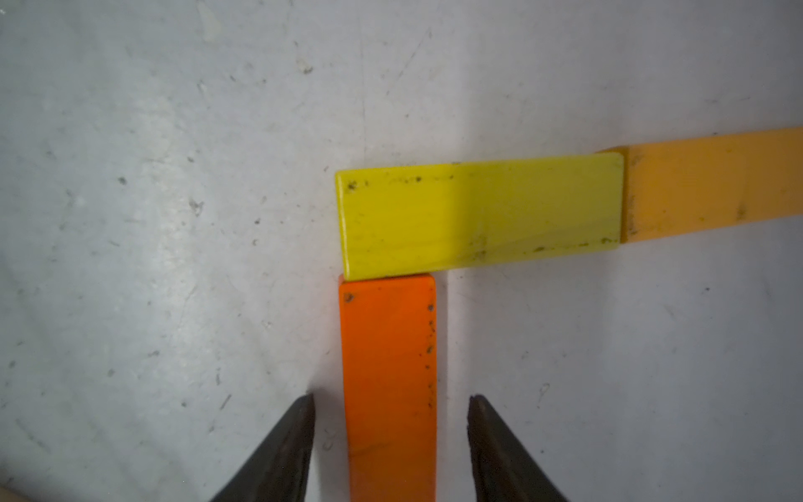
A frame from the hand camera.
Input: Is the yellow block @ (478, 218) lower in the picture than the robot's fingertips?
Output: No
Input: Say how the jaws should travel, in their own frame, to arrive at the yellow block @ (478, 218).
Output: 1.0 inches to the right, 2.3 inches up, 0.6 inches forward
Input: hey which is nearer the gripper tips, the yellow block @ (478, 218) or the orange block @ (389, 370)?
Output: The orange block
